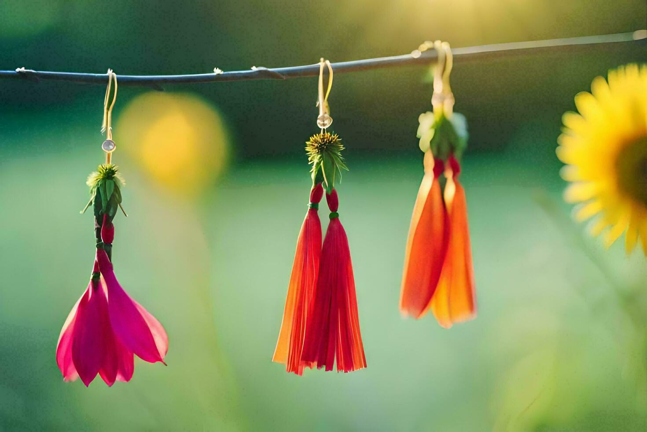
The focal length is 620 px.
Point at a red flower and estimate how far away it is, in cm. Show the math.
Position in the image: (300, 288)
Edges: (287, 370), (318, 183)
Apparent size = √((318 − 287)² + (370 − 183)²) = 190 px
Physical size ≈ 4.8 cm
Depth = focal length × physical size ÷ apparent size = 620 × 4.8 ÷ 190 = 15.7 cm
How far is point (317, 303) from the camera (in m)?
0.15
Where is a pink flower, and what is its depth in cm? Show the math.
Position in the image: (108, 328)
Edges: (105, 382), (113, 225)
Apparent size = √((113 − 105)² + (382 − 225)²) = 157 px
Physical size ≈ 4.1 cm
Depth = focal length × physical size ÷ apparent size = 620 × 4.1 ÷ 157 = 16.2 cm
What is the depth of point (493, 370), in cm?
24.0
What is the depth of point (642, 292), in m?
0.23
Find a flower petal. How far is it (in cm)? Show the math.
Position in the image: (424, 246)
Edges: (414, 317), (429, 151)
Apparent size = √((429 − 414)² + (317 − 151)²) = 167 px
Physical size ≈ 3.8 cm
Depth = focal length × physical size ÷ apparent size = 620 × 3.8 ÷ 167 = 14.1 cm
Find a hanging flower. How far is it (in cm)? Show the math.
Position in the image: (440, 216)
Edges: (439, 41), (439, 321)
Apparent size = 321 − 41 = 280 px
Physical size ≈ 6.4 cm
Depth = focal length × physical size ÷ apparent size = 620 × 6.4 ÷ 280 = 14.2 cm
